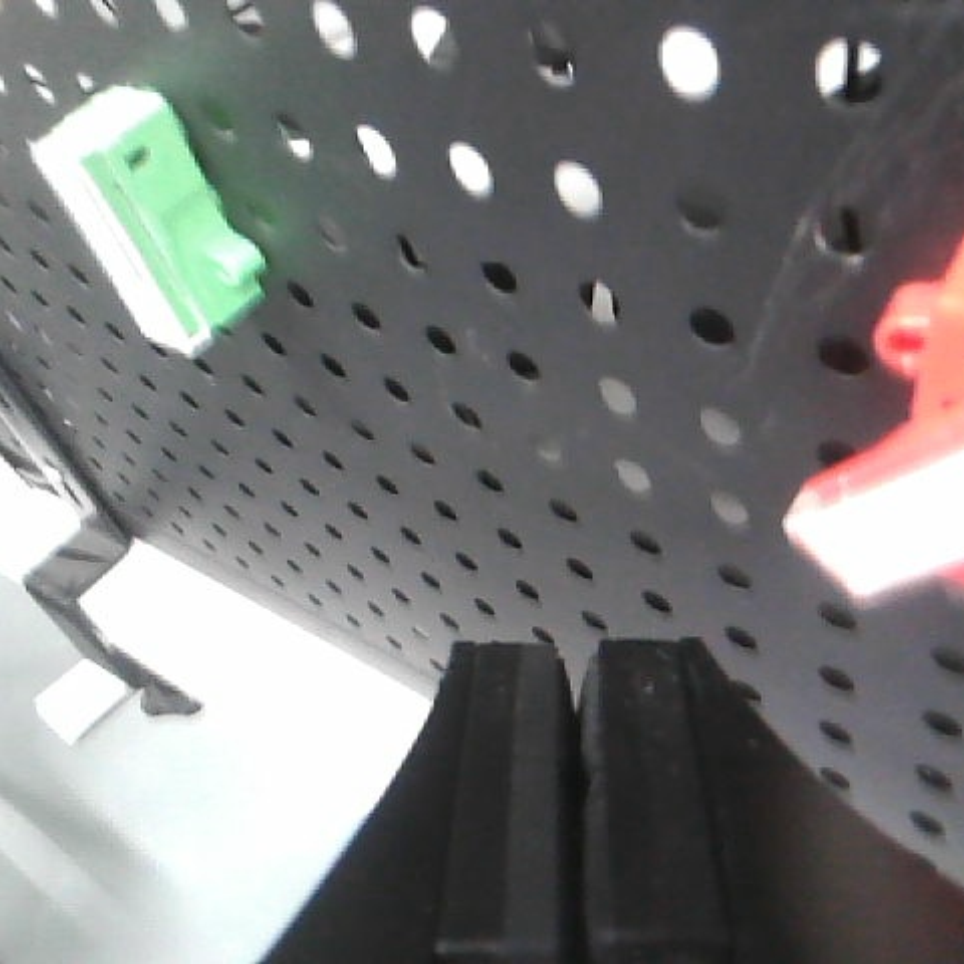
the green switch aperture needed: 0.9 inches
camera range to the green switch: 6.4 inches
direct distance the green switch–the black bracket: 10.2 inches
